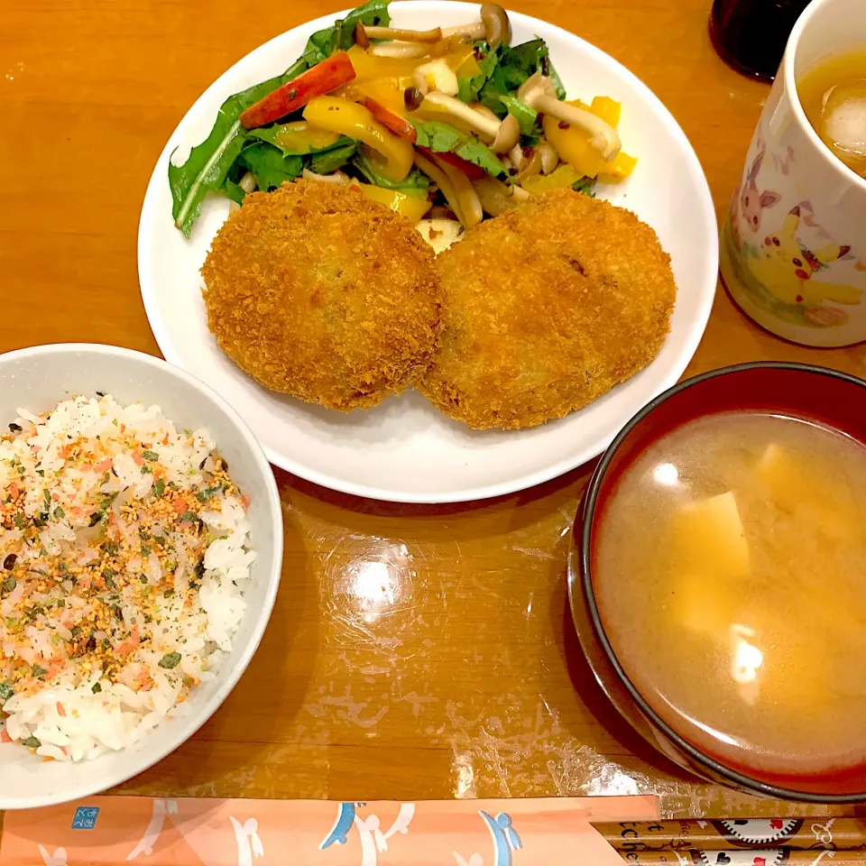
Query: Estimate the camera's range to the spot at (677, 705).
Result: 30.8 cm
Query: Checking: how far is the fried croquette @ (547, 310) from my camera right now?
Result: 36.3 cm
Query: In this picture, how far from the camera is the yellow bell pepper slice @ (362, 132)?
Result: 38.5 cm
Query: The spot at (120, 703) or the shimeji mushroom @ (569, 115), farther from camera?
Result: the shimeji mushroom @ (569, 115)
Query: Estimate the real-world distance between the green salad leaf @ (217, 152) and the yellow bell pepper slice @ (362, 132).
Result: 5.3 cm
Query: Determine the distance from the shimeji mushroom @ (569, 115) to the fried croquette @ (547, 310).
Result: 7.8 cm
Query: For the log: distance between the spot at (120, 703) and the spot at (677, 705)?
Result: 16.4 cm
Query: Please report the distance between the lens and the spot at (71, 396).
Result: 35.0 cm
